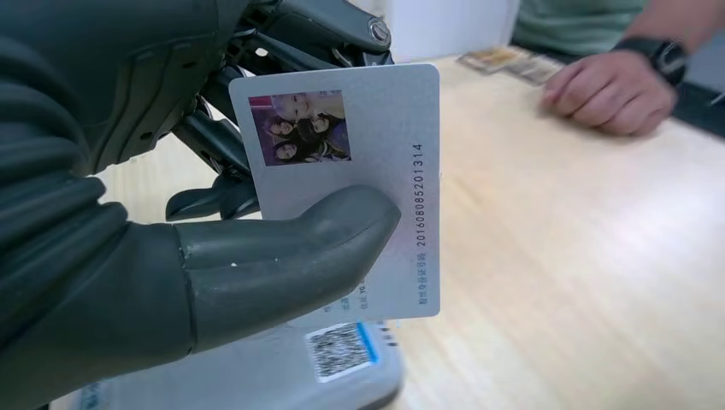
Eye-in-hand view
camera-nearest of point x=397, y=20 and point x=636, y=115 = point x=636, y=115
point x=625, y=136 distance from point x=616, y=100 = 4.0 centimetres
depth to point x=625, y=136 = 37.8 centimetres
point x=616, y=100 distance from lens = 36.5 centimetres
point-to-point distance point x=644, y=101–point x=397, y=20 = 26.9 centimetres
